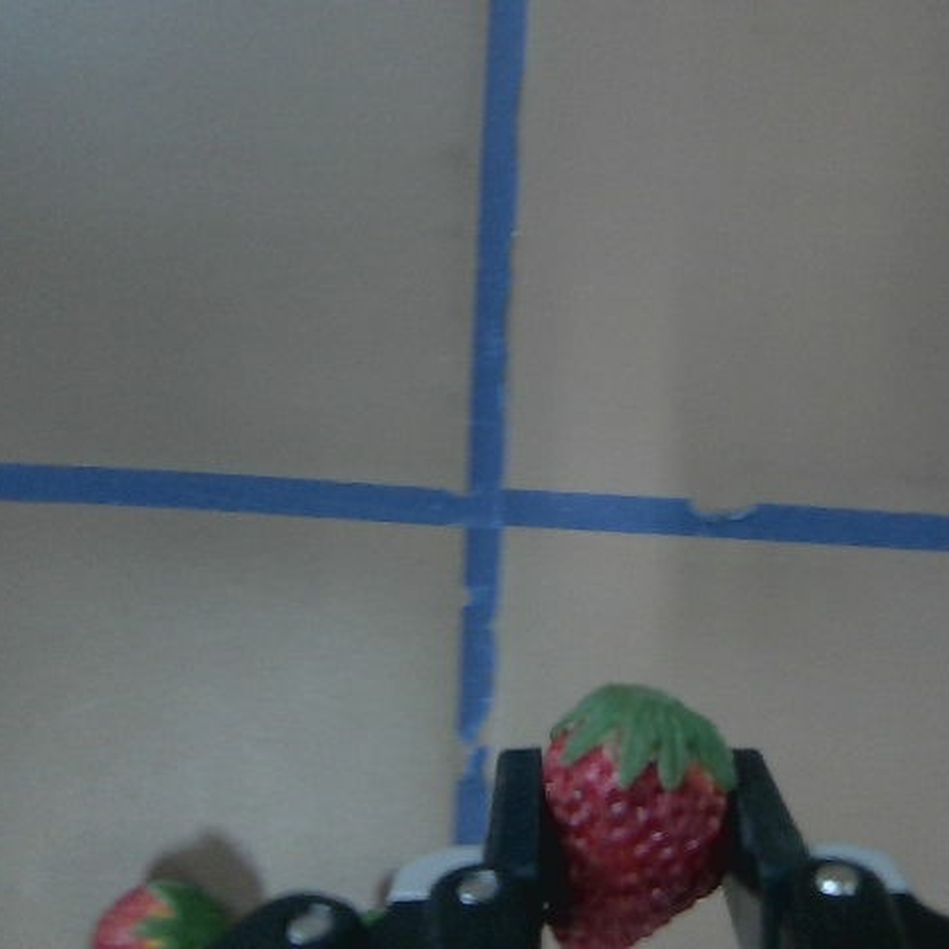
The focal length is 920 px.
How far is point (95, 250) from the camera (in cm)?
23.7
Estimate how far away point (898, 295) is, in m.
0.237
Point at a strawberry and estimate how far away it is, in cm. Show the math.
Pixel: (639, 770)
Endpoints: (555, 819), (725, 811)
Size in the image = sqrt((725 - 555)**2 + (819 - 811)**2) = 170 px
Actual size ~ 2.5 cm
Distance = focal length * actual size / size in the image = 920 * 2.5 / 170 = 13.5 cm
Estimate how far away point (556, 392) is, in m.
0.239
